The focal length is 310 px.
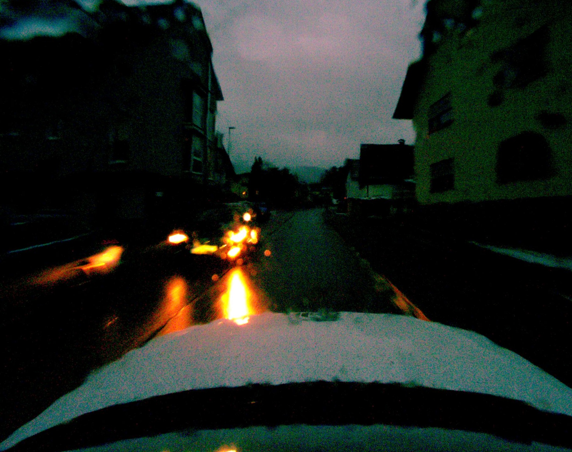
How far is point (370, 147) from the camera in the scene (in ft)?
132

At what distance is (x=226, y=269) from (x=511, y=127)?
376 inches

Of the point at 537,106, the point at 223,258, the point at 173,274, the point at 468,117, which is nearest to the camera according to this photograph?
the point at 173,274

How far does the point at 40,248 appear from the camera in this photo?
403cm

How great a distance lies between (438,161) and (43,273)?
550 inches

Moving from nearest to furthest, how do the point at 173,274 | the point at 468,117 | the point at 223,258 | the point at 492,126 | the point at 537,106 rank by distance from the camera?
the point at 173,274, the point at 223,258, the point at 537,106, the point at 492,126, the point at 468,117

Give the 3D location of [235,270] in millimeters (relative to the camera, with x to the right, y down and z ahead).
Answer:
(-1093, 943, 6950)

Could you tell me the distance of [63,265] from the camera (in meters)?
4.26

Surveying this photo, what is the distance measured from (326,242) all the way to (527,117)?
7205 millimetres

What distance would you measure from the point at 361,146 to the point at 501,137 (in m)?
32.3

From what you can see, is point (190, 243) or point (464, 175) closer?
point (190, 243)

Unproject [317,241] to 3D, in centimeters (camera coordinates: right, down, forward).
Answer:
(116, 53, 1106)

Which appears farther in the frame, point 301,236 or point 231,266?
point 301,236

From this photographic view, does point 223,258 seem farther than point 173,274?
Yes

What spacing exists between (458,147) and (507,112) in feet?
9.19

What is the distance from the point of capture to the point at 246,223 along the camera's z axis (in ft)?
27.1

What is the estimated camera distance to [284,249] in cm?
930

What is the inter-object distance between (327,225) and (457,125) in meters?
8.42

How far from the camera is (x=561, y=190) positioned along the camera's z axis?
734 centimetres

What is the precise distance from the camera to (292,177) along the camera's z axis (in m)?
66.4

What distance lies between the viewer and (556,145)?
7397 millimetres

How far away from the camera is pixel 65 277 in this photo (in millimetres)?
4379

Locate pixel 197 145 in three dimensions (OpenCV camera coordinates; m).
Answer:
(-5.68, -5.13, 19.83)
